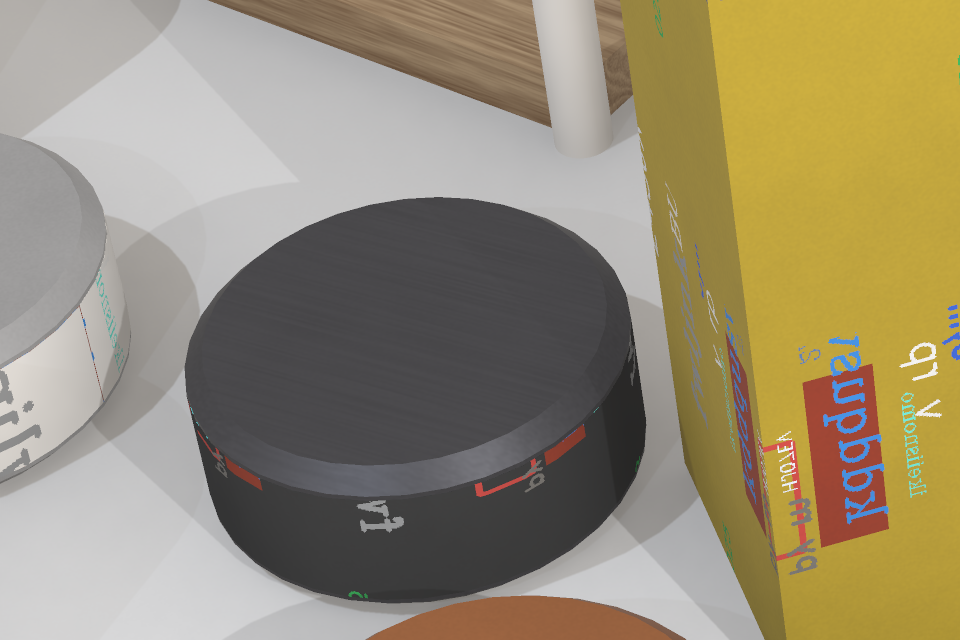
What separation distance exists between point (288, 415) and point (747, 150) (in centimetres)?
13.9

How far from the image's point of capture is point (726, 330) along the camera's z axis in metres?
0.727

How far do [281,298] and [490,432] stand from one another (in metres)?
0.060

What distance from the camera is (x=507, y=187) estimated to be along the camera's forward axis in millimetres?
889

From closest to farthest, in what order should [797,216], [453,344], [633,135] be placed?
[797,216] → [453,344] → [633,135]

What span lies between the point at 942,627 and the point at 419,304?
120mm

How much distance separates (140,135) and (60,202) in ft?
0.244

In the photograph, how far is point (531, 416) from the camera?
0.780 m

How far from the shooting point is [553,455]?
0.781 meters

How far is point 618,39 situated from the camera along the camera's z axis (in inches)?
35.39

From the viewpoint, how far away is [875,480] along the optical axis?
734 millimetres

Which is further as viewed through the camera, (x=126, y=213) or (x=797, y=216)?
(x=126, y=213)

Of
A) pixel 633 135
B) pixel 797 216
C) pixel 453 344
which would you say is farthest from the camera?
pixel 633 135

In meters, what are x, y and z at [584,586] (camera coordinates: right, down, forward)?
(0.019, 0.049, 0.795)

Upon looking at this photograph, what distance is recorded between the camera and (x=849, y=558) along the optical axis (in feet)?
2.440

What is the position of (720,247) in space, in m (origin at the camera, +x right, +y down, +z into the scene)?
(0.040, -0.012, 0.711)

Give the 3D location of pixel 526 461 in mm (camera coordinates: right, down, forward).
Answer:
(8, 26, 778)

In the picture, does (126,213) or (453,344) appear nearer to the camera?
(453,344)

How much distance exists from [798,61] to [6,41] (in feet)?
1.048

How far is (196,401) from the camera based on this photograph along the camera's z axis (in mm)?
800

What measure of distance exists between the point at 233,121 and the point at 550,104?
2.92 inches

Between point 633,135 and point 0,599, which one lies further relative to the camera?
point 633,135

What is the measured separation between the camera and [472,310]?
805 millimetres
